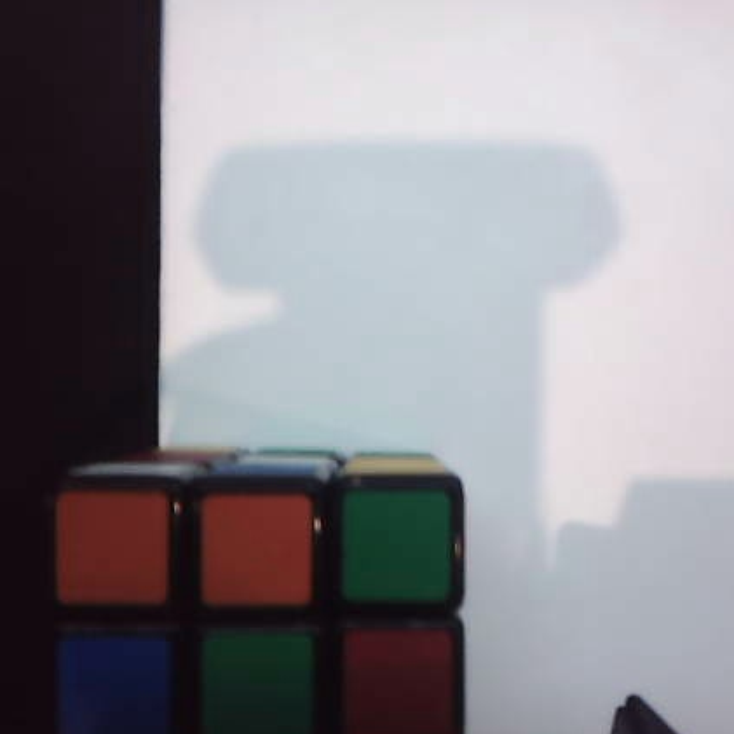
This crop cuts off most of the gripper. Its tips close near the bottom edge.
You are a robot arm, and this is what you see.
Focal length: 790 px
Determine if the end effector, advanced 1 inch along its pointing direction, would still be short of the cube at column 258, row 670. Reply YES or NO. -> NO.
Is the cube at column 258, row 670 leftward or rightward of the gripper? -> Left.
